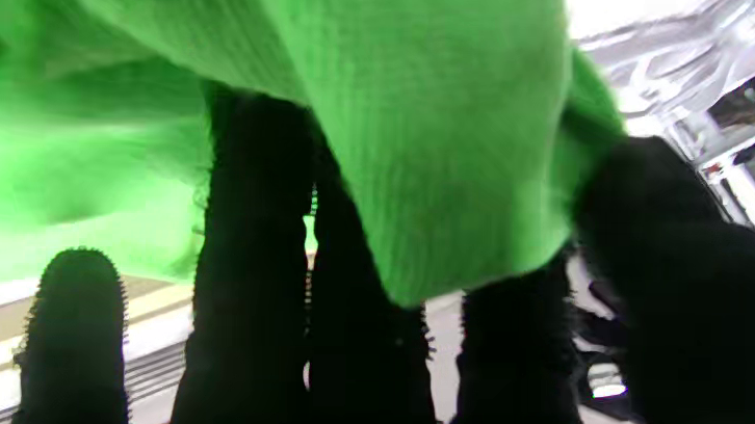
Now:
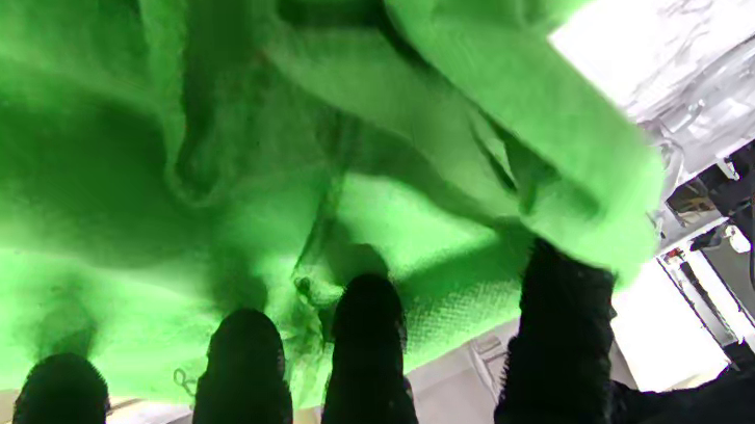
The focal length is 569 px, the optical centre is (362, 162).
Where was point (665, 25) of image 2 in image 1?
out of view
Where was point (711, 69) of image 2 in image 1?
out of view
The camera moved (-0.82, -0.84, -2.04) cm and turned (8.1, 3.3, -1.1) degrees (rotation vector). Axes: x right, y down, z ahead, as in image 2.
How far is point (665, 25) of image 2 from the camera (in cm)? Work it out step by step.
In image 1: out of view, so can't triangulate
Estimated depth ≈ 22.8 cm
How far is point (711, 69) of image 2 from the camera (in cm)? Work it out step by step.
In image 1: out of view, so can't triangulate
Estimated depth ≈ 31.8 cm
